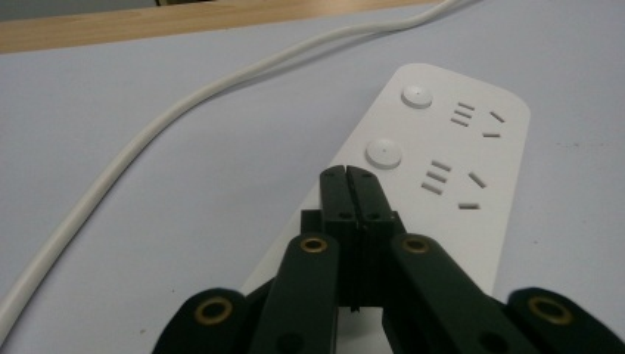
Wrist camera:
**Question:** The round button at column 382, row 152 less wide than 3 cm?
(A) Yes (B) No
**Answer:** A

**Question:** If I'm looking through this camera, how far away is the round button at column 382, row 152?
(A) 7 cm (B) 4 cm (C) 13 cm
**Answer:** C

